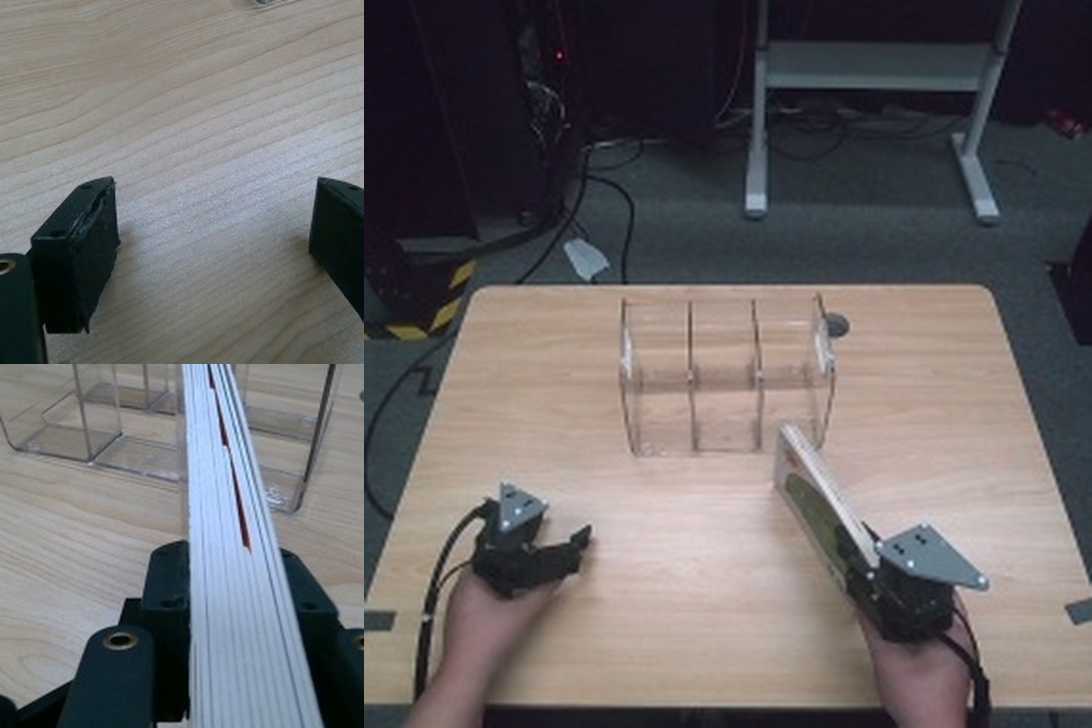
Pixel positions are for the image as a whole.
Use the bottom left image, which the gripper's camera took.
### For this image, determine the depth of the book at <241, 612>. Use a full sentence.
The book at <241, 612> appears at a camera distance of 7.3 cm.

### Depth-wise, how much farther is point <121, 540> than point <285, 715>? Use a full sentence.
The depth of point <121, 540> minus the depth of point <285, 715> comes out to 20.5 cm.

### Estimate the distance from the camera to the organizer at <97, 401>. Use a full sentence.
From where the picture was taken, the organizer at <97, 401> is about 30.3 cm away.

### closer to camera: point <298, 517> or point <204, 713>? Use a full sentence.
Of point <298, 517> and point <204, 713>, the one in front from the camera's view is point <204, 713>.

### Tell me how far into the scene point <52, 460> sits, measured from the camera. Use a full sentence.
Measured from the camera, point <52, 460> is 33.5 cm away.

### Tell me how far it is between the organizer at <97, 401> and the book at <241, 612>. Use a full sentence.
Measured in 3D, the distance from the organizer at <97, 401> to the book at <241, 612> is 26.8 cm.

### Depth reading at point <16, 630>? Use a full sentence.
Along the camera's viewing axis, point <16, 630> is 21.6 cm out.

### What's the depth to point <317, 387>? Use a full sentence.
Relative to the camera, point <317, 387> sits at a depth of 42.4 cm.

